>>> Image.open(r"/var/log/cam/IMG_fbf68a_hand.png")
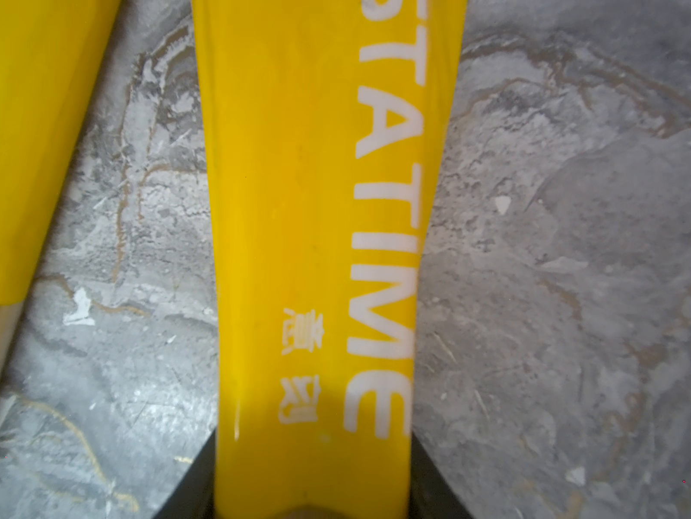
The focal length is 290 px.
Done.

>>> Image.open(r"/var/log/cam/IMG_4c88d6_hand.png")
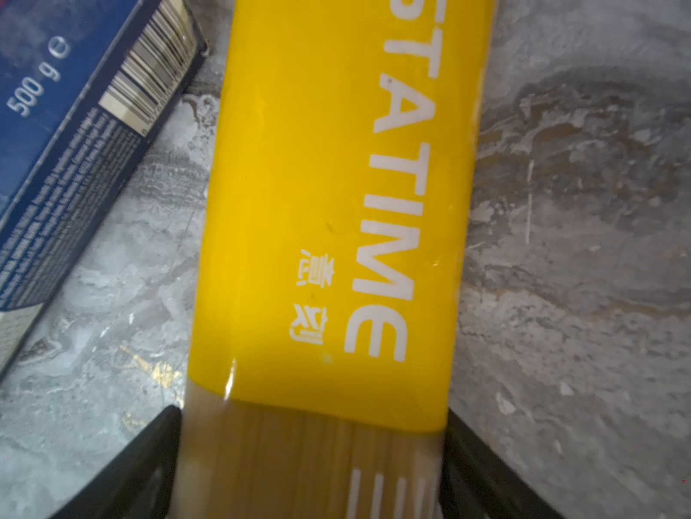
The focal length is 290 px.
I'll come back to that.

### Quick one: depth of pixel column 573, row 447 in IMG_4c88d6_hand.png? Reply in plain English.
I'd say 4.1 inches.

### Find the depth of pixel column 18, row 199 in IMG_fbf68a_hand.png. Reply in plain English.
That's 3.2 inches.

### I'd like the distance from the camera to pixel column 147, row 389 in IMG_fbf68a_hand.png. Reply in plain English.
Around 3.8 inches.

